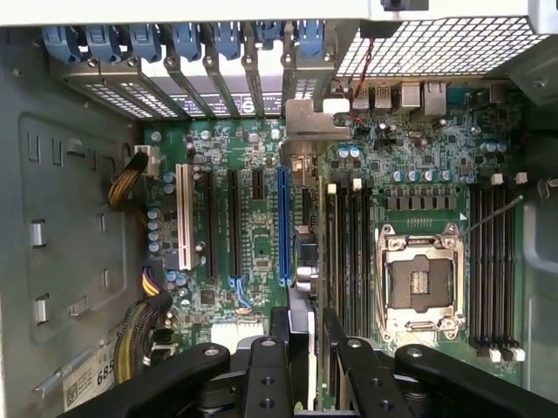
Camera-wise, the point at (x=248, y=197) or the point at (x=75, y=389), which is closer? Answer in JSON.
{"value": "point at (x=75, y=389)"}
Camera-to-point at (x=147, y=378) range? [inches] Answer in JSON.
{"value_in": 3.7}
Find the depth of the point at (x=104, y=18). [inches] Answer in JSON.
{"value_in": 5.4}
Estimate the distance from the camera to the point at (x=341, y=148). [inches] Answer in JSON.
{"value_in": 11.1}
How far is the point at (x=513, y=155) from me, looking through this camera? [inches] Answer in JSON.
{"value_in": 11.4}
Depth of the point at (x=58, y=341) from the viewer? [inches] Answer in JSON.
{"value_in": 7.3}
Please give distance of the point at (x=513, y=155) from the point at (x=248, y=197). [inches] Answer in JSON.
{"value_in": 8.9}
